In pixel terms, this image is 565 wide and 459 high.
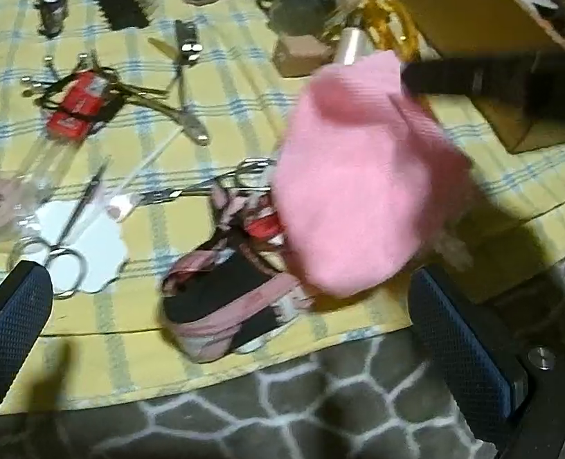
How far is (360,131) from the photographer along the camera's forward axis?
0.189 m

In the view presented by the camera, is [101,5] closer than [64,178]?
No

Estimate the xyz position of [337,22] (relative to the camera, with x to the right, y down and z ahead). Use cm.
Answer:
(4.6, -15.5, 29.8)

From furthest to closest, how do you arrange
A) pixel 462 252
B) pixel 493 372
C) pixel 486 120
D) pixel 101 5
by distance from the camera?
pixel 486 120 > pixel 101 5 > pixel 462 252 > pixel 493 372

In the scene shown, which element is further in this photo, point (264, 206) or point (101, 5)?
point (101, 5)

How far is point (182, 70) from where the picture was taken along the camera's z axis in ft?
0.836

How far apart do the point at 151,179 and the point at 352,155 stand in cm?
10.1

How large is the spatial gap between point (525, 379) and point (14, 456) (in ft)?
0.576

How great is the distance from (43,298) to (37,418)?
82mm

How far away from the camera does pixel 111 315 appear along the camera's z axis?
0.172 metres

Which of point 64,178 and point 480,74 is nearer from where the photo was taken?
point 480,74

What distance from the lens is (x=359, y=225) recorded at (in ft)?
0.589

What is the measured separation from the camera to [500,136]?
288 mm

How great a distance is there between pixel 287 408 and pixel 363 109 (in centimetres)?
13.5

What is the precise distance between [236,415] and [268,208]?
0.320ft

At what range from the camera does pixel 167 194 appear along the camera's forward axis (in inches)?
8.22

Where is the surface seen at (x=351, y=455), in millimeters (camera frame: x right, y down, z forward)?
(32, 99, 167)

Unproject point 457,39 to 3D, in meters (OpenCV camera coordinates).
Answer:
(0.147, -0.146, 0.303)

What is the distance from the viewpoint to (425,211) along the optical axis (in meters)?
0.179

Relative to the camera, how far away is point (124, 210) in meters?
0.199

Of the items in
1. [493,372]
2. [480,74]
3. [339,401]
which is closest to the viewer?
[493,372]

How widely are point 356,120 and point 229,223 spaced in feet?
0.245

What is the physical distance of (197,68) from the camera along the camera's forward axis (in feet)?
0.846
